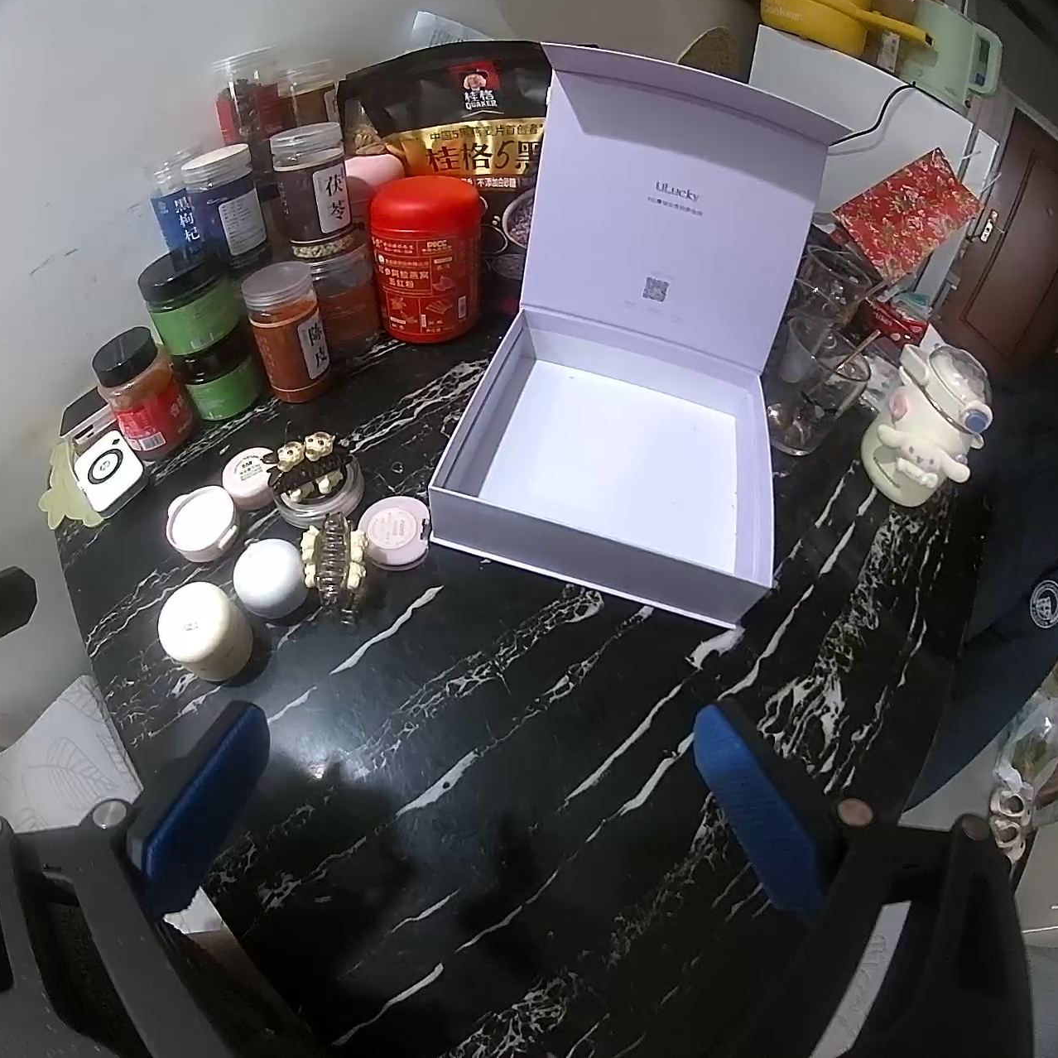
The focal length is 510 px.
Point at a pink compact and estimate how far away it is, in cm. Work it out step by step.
Location: (393, 527)
Endpoints: (359, 532), (426, 532)
Size in pixels = 426 - 359 = 67 px
Real size ≈ 4.1 cm
Distance from the camera = focal length * real size / size in pixels = 510 * 4.1 / 67 = 31.2 cm
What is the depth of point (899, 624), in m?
0.28
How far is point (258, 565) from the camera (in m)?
0.27
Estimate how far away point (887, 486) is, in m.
0.34
